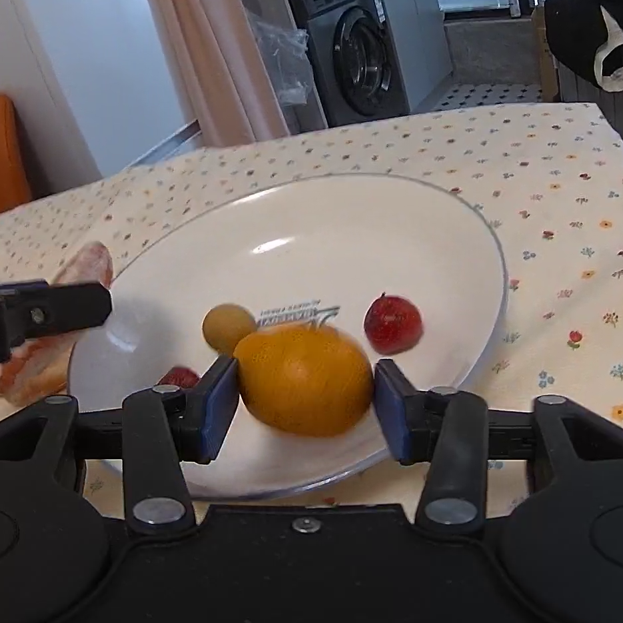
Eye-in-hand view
If I tell a helper to swap the segment at column 89, row 262 with the red fruit at column 392, row 322, in which direction would they carry the red fruit at column 392, row 322 across the image, right or left? left
If one person said the red fruit at column 392, row 322 is left of the segment at column 89, row 262 and another said the segment at column 89, row 262 is left of the red fruit at column 392, row 322, which claim would be right, the first claim or the second claim? the second claim
